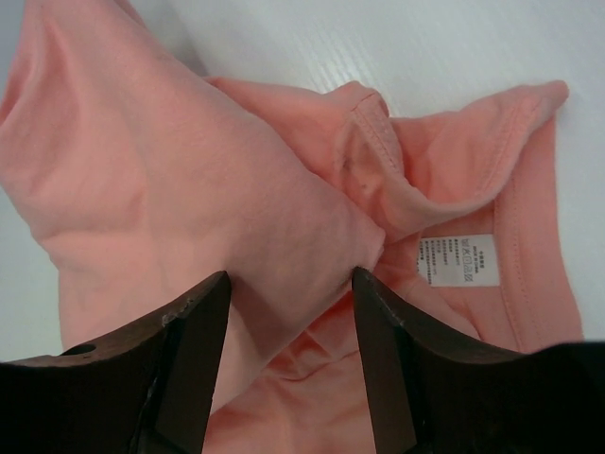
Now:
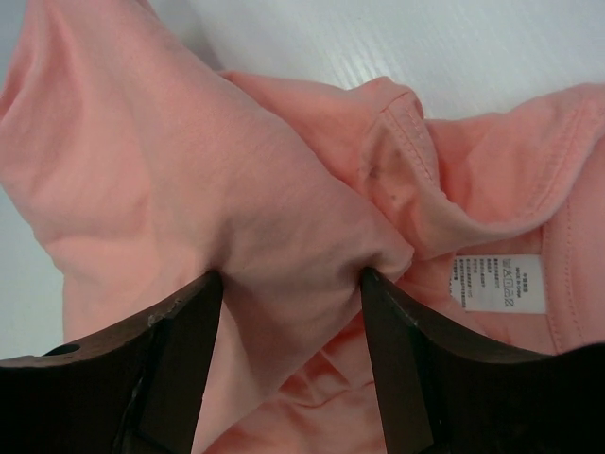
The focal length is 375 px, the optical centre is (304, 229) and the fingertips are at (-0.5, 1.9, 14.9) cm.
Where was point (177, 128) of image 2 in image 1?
[170, 130]
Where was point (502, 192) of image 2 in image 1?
[456, 178]
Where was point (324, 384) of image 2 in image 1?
[308, 359]
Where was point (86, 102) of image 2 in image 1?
[82, 107]
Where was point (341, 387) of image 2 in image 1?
[323, 360]
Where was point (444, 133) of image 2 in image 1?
[407, 129]
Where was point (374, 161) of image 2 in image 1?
[347, 154]
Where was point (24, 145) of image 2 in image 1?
[23, 147]
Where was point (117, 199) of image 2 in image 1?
[114, 196]
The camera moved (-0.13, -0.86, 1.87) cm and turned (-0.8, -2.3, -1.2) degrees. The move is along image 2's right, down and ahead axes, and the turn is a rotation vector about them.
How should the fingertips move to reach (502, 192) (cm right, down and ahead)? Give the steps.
Match in image 1: (456, 178)
Lens distortion: small
With the camera's turn undone = (456, 178) rotated by (0.8, 2.3, 1.2) degrees = (475, 175)
Disparity in x = 475 − 502 = -27 px
Pixels from centre = 475 − 304 = 171 px
Depth = (focal length × move right − pixels from centre × move ahead) ÷ disparity = (375 × (-0.13) − 171 × 1.87) ÷ (-27) = (-48.75 − 319.77) ÷ (-27) = -368.52 ÷ (-27) = 13.6 cm
Right of the camera = (x − centre x) × depth ÷ focal length = (502 − 304) × 13.6 ÷ 375 = 7.2 cm
Down from the camera = (y − centre y) × depth ÷ focal length = (192 − 229) × 13.6 ÷ 375 = -1.3 cm
Offset = (right, down, depth) − fingertips = (7.2, -1.3, 13.6) − (-0.5, 1.9, 14.9) = (7.7, -3.2, -1.3) cm
Between the fingers? no
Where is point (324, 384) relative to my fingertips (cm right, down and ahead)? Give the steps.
Match in image 1: (308, 359)
Lens distortion: small
With the camera's turn undone = (308, 359) rotated by (0.8, 2.3, 1.2) degrees = (320, 354)
Disparity in y = 354 − 384 = -30 px
Pixels from centre = 354 − 229 = 125 px
Depth = (focal length × move down − pixels from centre × move ahead) ÷ disparity = (375 × (-0.86) − 125 × 1.87) ÷ (-30) = (-322.5 − 233.75) ÷ (-30) = -556.25 ÷ (-30) = 18.5 cm
Right of the camera = (x − centre x) × depth ÷ focal length = (324 − 304) × 18.5 ÷ 375 = 1.0 cm
Down from the camera = (y − centre y) × depth ÷ focal length = (384 − 229) × 18.5 ÷ 375 = 7.6 cm
Offset = (right, down, depth) − fingertips = (1.0, 7.6, 18.5) − (-0.5, 1.9, 14.9) = (1.5, 5.7, 3.6) cm
Between the fingers? no
